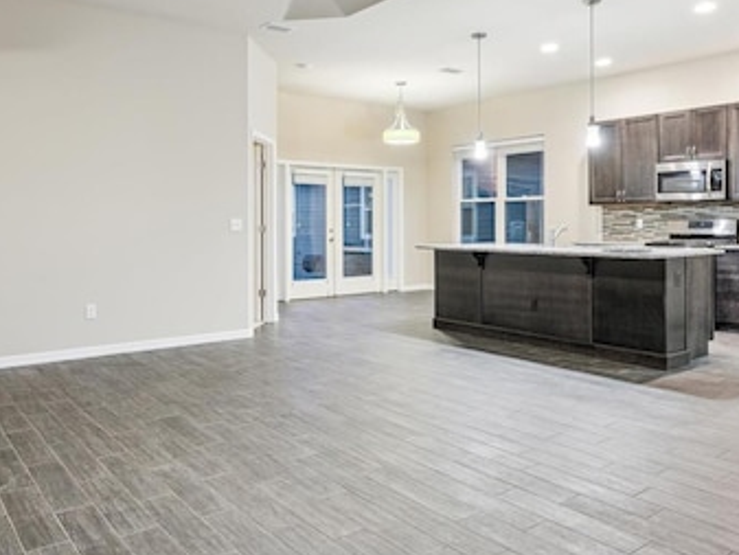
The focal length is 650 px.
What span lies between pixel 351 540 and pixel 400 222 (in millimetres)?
8462

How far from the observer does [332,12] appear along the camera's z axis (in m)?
5.76

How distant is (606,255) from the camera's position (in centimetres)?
545

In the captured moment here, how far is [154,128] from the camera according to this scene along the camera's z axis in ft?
19.0

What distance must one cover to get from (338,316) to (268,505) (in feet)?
17.2

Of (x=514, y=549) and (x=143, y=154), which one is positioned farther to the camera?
(x=143, y=154)

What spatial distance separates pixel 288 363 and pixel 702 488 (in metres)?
3.25

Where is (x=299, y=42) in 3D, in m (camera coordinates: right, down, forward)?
(-0.74, -2.47, 6.61)

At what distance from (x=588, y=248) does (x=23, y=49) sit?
5.08m

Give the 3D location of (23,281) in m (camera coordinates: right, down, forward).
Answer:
(-2.82, 0.03, 5.19)

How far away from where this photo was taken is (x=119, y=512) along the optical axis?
2.69 meters

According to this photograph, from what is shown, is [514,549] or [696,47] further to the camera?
[696,47]

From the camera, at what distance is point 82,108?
5.35 meters

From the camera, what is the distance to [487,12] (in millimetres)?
5636

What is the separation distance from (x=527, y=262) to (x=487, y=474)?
3421 mm

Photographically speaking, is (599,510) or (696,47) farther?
(696,47)

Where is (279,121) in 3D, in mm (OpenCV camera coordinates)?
(-1302, -2249, 9132)

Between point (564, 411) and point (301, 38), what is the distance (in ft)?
14.6

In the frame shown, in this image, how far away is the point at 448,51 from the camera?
23.0 feet

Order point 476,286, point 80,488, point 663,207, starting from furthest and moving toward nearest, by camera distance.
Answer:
1. point 663,207
2. point 476,286
3. point 80,488

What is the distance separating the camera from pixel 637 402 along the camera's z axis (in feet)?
14.1

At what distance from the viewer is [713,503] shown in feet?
9.27

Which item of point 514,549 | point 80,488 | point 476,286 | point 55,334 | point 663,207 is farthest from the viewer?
point 663,207
